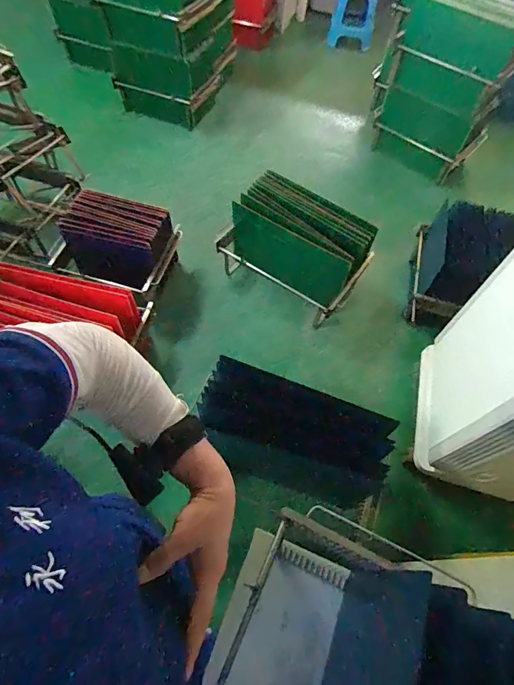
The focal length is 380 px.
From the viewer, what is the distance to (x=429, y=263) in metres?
2.086

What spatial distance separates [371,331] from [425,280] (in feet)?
1.265

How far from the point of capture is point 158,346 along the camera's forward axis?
5.831ft

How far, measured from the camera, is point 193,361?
1805 mm

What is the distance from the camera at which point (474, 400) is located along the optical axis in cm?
165.1

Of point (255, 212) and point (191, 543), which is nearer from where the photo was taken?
point (191, 543)

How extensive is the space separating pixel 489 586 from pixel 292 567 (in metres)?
0.419

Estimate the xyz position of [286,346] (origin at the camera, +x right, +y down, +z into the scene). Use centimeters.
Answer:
(14.4, 1.8, 185.5)

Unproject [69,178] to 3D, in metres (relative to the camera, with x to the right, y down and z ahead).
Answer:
(-1.078, -0.948, 2.206)

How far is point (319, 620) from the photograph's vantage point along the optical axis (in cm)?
87.9

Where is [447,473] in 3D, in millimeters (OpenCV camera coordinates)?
(759, 523, 1526)

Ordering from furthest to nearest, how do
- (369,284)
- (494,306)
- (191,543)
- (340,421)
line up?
(369,284)
(494,306)
(340,421)
(191,543)

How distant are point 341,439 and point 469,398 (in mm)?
740

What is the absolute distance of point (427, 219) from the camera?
216.8cm

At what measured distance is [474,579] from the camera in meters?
0.746

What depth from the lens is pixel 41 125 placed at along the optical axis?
207.2cm

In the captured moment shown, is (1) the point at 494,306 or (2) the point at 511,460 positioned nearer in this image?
(2) the point at 511,460

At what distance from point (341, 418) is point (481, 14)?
2.373 m

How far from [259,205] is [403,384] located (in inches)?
44.03

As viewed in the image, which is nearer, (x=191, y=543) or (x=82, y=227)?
(x=191, y=543)

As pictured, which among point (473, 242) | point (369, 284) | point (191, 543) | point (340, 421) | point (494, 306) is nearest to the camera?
point (191, 543)

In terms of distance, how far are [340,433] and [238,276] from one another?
1088mm

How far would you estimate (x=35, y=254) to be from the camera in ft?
6.516
